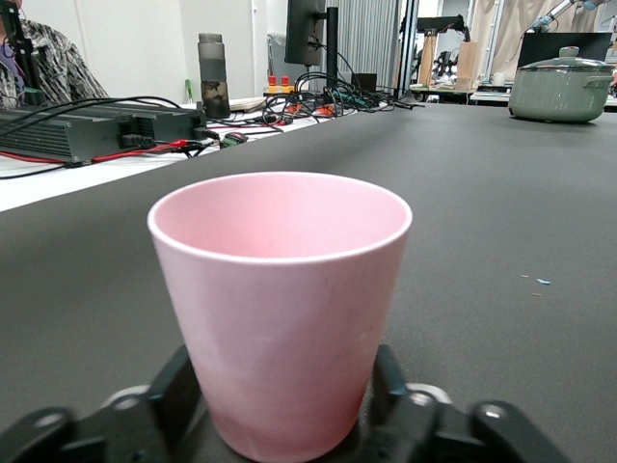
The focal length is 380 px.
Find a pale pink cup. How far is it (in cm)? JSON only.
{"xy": [281, 260], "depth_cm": 8.1}
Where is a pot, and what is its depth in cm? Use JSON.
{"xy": [564, 89], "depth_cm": 99.3}
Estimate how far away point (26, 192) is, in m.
0.41
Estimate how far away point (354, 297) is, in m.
0.09
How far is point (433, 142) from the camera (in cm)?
70.5
